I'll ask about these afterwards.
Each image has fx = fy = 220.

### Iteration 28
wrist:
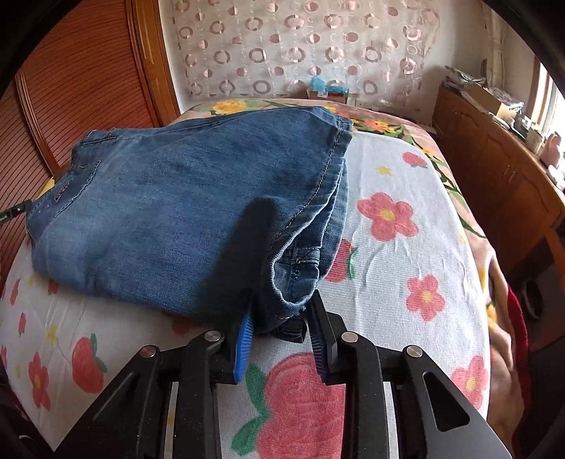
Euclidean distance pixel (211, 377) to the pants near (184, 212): 131 mm.
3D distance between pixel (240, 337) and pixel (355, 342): 42 mm.
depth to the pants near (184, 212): 161 mm.

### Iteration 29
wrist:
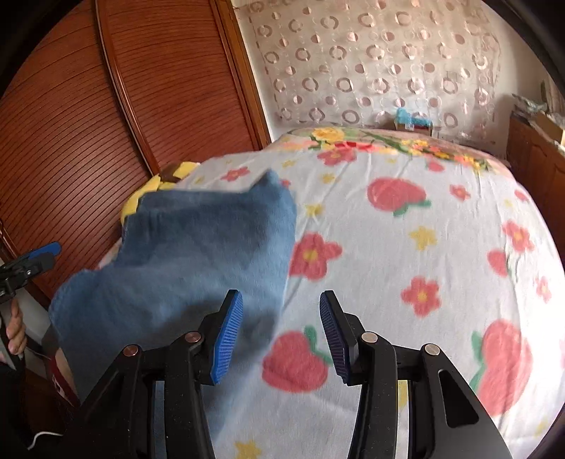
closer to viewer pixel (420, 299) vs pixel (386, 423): Pixel (386, 423).

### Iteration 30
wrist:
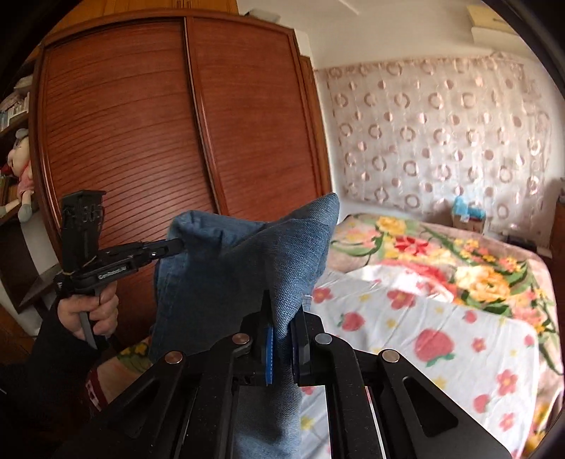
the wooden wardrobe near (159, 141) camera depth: 667 mm.
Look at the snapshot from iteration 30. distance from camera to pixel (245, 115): 887 mm.
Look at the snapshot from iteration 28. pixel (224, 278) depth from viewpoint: 130 mm.
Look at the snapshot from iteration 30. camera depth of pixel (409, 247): 1080 mm.
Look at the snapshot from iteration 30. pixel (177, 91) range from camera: 649 mm.
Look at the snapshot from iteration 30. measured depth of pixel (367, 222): 1396 mm.
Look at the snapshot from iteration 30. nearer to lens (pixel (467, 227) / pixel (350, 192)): Pixel (467, 227).
